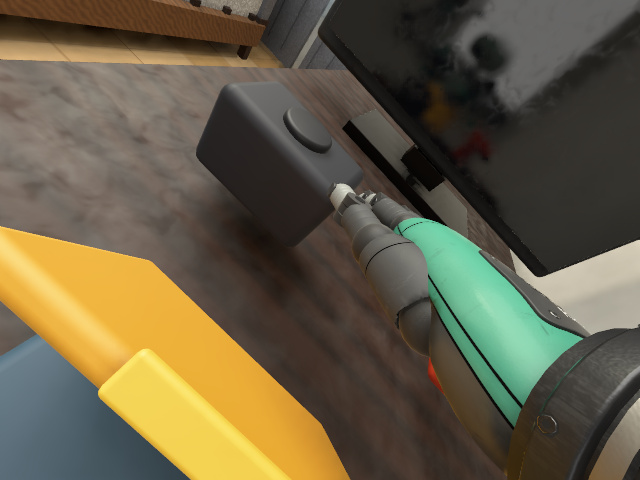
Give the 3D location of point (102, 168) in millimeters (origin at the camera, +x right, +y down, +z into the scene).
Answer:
(-207, -68, 258)

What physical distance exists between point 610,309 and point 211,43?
2931 mm

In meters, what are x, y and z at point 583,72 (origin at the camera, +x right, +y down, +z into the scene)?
(0.489, -0.311, 0.503)

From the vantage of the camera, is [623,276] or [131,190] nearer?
[131,190]

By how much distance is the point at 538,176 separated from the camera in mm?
606

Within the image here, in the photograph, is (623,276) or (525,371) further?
(623,276)

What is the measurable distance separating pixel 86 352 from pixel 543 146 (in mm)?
774

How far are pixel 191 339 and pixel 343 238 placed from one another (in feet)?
1.082

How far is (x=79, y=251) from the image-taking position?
0.103m

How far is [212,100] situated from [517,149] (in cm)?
62.9

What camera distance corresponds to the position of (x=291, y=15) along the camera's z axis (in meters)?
2.584

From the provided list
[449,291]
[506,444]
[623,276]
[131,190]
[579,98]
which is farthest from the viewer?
[623,276]

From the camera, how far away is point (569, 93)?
0.524 metres

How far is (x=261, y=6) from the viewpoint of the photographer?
7.243 ft

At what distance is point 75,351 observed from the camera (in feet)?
0.232

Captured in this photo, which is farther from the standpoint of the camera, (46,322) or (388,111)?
(388,111)

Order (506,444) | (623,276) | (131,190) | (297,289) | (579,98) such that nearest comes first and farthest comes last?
(506,444)
(131,190)
(297,289)
(579,98)
(623,276)

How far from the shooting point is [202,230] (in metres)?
0.288

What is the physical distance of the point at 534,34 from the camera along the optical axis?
1.658 ft

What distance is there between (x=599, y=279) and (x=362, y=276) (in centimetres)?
76.7

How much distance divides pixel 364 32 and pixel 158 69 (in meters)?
0.462

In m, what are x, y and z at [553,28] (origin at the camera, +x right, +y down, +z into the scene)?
(0.424, -0.384, 0.492)

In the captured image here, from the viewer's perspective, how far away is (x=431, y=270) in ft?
0.317
